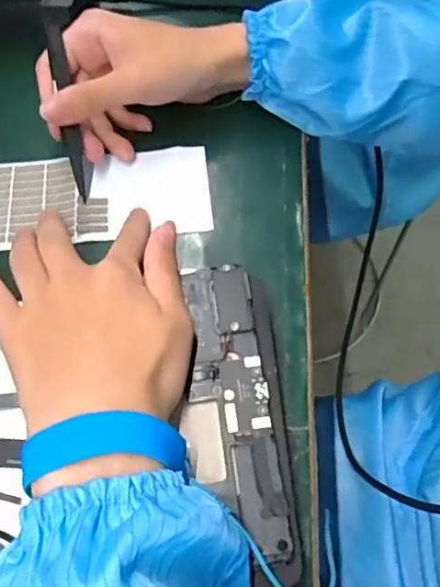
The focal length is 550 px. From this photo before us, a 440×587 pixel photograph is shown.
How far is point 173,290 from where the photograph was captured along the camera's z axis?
27.3 cm

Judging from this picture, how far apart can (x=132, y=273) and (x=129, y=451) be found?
9.6cm

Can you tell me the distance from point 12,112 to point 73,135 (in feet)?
0.27

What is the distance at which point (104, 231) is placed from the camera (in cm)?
34.8

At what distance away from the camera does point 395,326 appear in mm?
1081

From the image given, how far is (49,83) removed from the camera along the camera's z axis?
34.3 cm

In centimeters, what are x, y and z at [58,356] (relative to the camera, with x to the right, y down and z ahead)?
(-6.9, 2.7, 23.9)

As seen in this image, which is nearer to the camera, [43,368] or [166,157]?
[43,368]

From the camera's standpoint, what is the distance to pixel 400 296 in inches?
41.55

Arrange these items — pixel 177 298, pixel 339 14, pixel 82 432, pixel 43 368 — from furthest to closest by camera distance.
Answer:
1. pixel 339 14
2. pixel 177 298
3. pixel 43 368
4. pixel 82 432

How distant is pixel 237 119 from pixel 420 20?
13.4cm

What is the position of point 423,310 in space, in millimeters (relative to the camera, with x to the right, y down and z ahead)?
(395, 34, 1064)

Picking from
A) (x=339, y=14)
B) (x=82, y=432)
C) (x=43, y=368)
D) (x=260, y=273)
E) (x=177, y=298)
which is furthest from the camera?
(x=339, y=14)

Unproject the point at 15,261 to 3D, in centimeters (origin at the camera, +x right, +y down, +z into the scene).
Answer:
(-11.2, -1.8, 30.7)

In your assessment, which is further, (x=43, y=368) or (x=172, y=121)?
(x=172, y=121)

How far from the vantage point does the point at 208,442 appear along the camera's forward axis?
260 millimetres

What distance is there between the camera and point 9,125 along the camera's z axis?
15.43 inches

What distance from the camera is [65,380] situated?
232 mm

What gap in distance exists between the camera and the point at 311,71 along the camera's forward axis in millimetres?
349

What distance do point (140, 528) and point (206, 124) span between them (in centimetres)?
28.4

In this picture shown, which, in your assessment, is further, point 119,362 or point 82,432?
point 119,362

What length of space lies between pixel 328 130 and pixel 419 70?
6.8cm

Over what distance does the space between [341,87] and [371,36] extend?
1.61 inches
